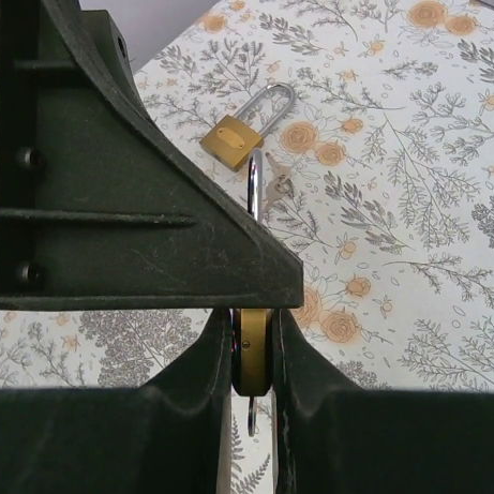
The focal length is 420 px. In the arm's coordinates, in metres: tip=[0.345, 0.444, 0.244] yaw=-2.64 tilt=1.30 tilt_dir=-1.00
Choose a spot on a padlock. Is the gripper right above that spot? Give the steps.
Padlock: at (231, 139)
Spot straight below the gripper: (255, 315)
Offset right in the image ≈ -0.079 m
Offset up in the image ≈ 0.255 m
Image right, in the arm's axes = (cos(yaw), sin(yaw)) = (cos(-2.64), sin(-2.64)) = (-0.877, -0.481)
Image up, in the arm's axes = (-sin(yaw), cos(yaw)) = (0.481, -0.877)
Move = offset right * image right + offset up * image up = -0.079 * (-0.877, -0.481) + 0.255 * (0.481, -0.877) = (0.192, -0.186) m
Target = tip + move = (0.345, 0.444) + (0.192, -0.186) = (0.537, 0.258) m
Length of the move = sqrt(0.192^2 + (-0.186)^2) = 0.267 m
Lined up (within 0.02 m)? 0.267 >= 0.02, so no
